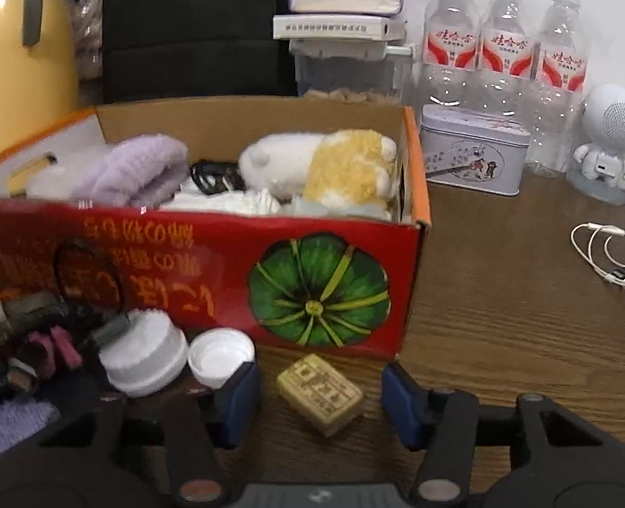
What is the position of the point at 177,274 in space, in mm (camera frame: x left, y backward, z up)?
(59, -169, -9)

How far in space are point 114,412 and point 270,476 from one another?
0.244 ft

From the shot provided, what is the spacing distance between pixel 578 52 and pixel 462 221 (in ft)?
0.837

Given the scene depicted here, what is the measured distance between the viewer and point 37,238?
178mm

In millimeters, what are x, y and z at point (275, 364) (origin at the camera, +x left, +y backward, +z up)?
(17, -176, -49)

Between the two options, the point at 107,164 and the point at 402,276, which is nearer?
the point at 402,276

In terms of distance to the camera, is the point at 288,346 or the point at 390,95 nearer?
the point at 288,346

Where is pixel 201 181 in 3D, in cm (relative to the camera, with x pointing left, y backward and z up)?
(9.0, -32.0, 5.9)

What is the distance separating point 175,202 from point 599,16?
0.489 m

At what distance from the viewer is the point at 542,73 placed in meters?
0.344

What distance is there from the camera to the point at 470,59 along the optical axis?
36.5cm

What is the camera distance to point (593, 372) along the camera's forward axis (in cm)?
16.3

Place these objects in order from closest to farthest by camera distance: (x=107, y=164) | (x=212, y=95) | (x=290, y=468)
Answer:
(x=290, y=468)
(x=107, y=164)
(x=212, y=95)

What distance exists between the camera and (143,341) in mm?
154

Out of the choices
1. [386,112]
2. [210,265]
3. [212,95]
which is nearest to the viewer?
[210,265]

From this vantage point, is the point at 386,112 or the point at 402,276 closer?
the point at 402,276

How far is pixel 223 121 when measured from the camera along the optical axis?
0.355m

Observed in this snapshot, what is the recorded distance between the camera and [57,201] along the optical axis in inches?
6.51

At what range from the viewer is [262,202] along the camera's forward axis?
0.273m

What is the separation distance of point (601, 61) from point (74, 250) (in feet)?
1.733

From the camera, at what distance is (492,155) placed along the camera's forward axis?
33.1 centimetres

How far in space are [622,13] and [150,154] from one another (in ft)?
1.698

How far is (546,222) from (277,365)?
26.0 cm
